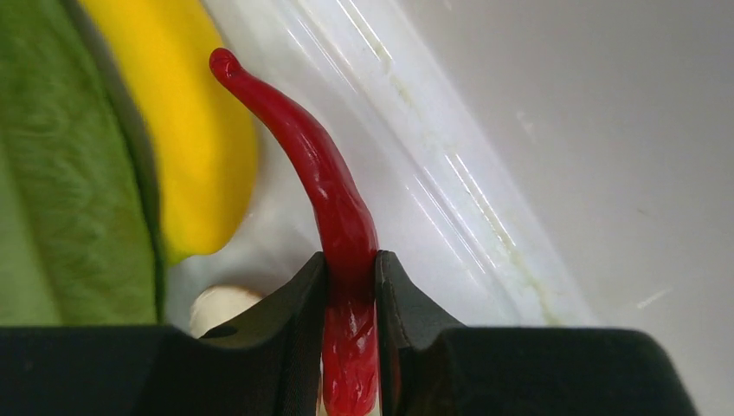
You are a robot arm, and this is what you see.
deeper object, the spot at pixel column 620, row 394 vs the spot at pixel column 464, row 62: The spot at pixel column 464, row 62.
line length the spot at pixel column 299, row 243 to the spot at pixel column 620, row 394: 163 mm.
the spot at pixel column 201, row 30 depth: 134 mm.
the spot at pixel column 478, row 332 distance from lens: 34 mm.
